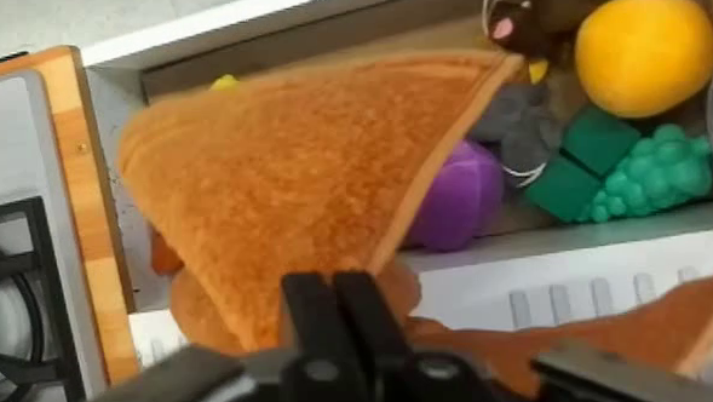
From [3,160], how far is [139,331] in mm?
132

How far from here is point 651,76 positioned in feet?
1.531

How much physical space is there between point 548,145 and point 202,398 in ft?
1.379

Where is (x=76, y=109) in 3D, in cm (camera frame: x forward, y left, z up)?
(51.3, 16.6, 5.5)

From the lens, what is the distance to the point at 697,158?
0.485 m

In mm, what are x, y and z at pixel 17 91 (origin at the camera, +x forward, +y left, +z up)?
(506, 200, 66)

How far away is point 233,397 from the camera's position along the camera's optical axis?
0.114 meters

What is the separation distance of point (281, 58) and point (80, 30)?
0.674 metres

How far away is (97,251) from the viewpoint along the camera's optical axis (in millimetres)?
517

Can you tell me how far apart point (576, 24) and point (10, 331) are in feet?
1.185

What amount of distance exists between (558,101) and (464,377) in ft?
1.344

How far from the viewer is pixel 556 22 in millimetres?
492

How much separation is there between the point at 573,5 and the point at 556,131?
6.6 cm

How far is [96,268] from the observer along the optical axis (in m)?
0.517

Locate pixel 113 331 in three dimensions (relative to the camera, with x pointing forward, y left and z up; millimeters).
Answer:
(514, 145, -78)

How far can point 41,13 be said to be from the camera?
1.170 meters

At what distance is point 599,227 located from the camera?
49.5 centimetres

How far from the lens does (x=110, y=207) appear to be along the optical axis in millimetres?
521
